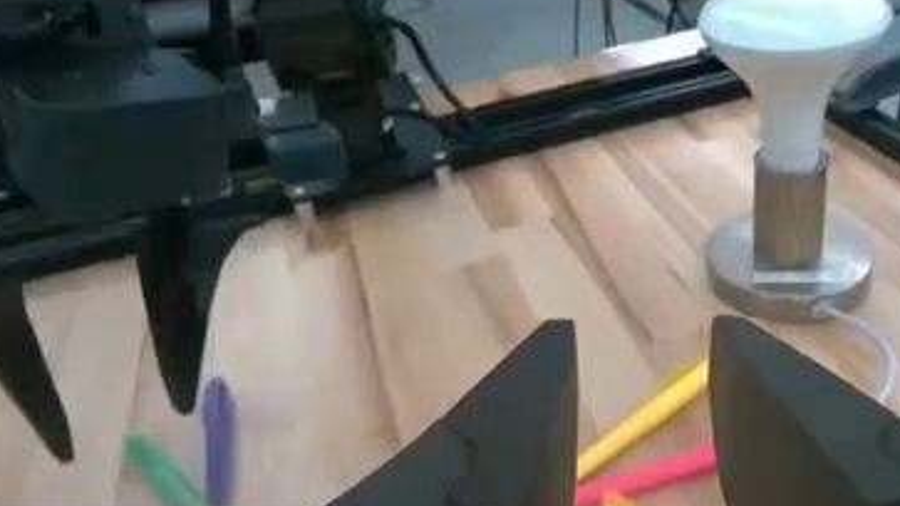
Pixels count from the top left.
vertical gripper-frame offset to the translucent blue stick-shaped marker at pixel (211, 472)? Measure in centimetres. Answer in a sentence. Relative to where the jaws point in the wrist view, the translucent blue stick-shaped marker at pixel (211, 472) is 20.2 cm down.
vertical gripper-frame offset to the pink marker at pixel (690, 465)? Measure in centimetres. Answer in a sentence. Relative to where the jaws point in the wrist view, the pink marker at pixel (690, 465) is 17.9 cm down.
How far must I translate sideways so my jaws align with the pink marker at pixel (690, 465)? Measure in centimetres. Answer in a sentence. Laterally, the pink marker at pixel (690, 465) lies away from the gripper tips by 4.4 cm to the right.
